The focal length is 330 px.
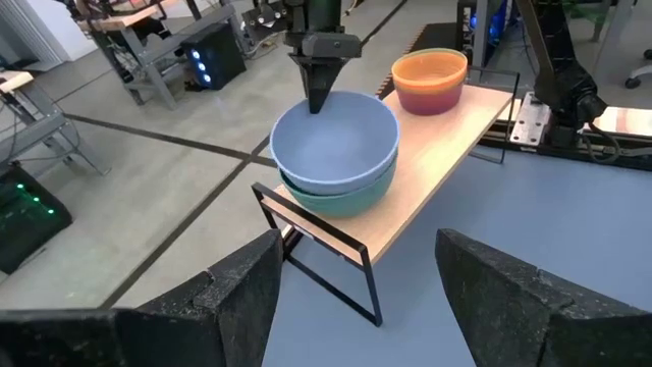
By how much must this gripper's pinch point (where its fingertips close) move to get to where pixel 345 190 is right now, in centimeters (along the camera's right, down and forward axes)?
(0.8, -1.5, 23.5)

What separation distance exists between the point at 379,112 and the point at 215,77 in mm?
3254

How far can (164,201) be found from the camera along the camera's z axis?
2.149 m

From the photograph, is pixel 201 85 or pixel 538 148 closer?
pixel 538 148

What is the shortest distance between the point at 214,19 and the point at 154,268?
2511 millimetres

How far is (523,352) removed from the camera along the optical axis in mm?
65

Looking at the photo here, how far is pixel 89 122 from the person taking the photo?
3337 millimetres

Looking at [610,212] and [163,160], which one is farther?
[163,160]

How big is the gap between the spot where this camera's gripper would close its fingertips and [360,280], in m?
0.454

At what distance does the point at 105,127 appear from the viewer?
3.230 metres

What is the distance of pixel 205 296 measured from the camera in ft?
0.203

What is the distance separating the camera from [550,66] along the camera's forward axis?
50.1 cm

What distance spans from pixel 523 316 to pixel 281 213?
1.340 feet

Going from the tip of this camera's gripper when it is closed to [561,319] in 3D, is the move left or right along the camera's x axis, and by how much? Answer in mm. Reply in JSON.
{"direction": "right", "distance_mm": 30}

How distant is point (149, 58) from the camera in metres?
2.742

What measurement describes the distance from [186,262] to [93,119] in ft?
8.533

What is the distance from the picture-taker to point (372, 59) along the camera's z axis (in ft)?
9.396

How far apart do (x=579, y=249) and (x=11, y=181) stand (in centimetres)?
251.6

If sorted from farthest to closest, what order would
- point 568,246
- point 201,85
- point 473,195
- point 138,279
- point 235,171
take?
point 201,85, point 235,171, point 138,279, point 473,195, point 568,246

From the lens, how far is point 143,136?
2910mm

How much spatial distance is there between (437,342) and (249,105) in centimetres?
285.9

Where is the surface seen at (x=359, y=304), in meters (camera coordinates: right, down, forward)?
(0.047, 0.183, 0.511)

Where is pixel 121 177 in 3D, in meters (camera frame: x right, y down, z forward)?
(-1.560, -0.065, 2.461)

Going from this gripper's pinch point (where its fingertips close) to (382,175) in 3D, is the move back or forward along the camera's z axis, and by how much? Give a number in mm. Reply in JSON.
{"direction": "forward", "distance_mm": 243}

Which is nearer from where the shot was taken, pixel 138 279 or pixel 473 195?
pixel 473 195

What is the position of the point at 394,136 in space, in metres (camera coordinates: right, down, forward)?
(0.075, -0.057, 0.375)

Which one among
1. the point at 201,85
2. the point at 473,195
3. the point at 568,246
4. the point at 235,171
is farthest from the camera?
the point at 201,85
